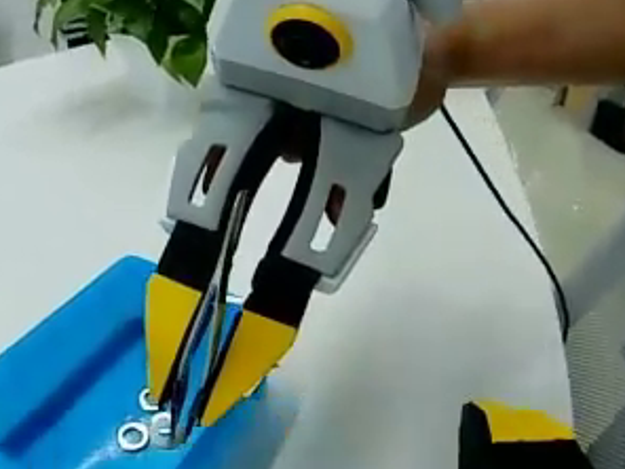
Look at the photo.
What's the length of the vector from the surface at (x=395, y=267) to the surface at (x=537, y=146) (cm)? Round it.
395 cm
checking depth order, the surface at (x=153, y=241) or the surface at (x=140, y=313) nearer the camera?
the surface at (x=140, y=313)
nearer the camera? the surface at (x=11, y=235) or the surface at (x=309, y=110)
the surface at (x=309, y=110)
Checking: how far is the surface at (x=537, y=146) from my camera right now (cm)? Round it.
371 cm
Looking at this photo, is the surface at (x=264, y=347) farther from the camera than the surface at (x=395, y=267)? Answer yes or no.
no
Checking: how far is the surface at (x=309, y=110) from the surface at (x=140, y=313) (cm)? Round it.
20 cm
